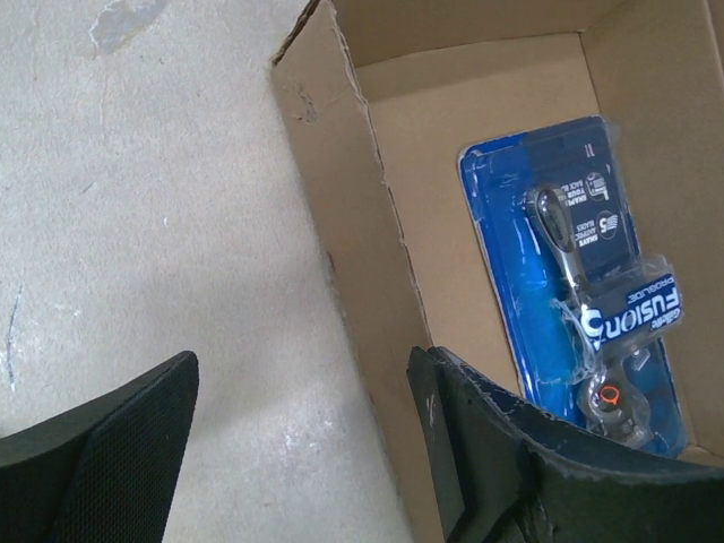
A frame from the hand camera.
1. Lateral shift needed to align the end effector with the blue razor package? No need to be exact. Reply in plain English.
I need to move sideways to line up with the blue razor package, and the move is 0.13 m to the right.
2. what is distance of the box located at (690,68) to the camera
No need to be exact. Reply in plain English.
Looking through the camera, the box is about 0.22 m away.
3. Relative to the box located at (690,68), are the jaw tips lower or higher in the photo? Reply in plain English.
In the photo, the jaw tips appear lower than the box located at (690,68).
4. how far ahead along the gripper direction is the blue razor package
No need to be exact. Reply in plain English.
Only counting the approach direction, the blue razor package is forward of the fingertip plane by 0.06 m.
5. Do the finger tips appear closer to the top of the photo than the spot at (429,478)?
Yes.
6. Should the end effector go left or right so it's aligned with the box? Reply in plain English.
Compared with the jaws, the box is off to the right.
